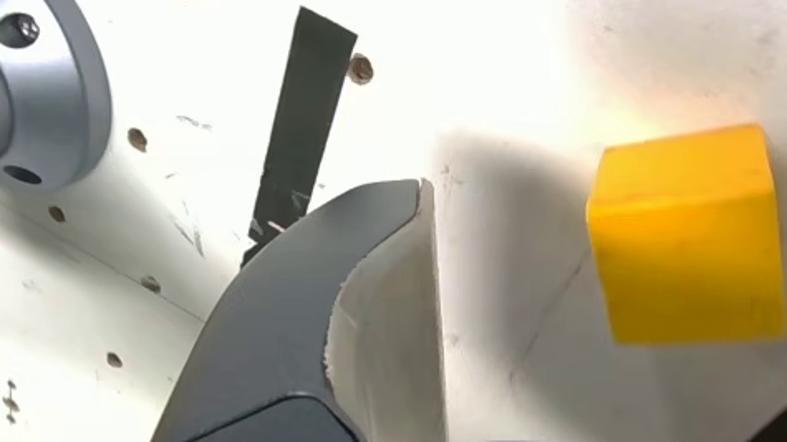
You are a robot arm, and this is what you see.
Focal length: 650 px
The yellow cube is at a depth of 0.145 m.
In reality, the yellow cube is 0.040 m wide.
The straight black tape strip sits 0.213 m from the camera.
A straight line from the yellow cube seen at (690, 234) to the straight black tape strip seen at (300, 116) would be 0.128 m long.
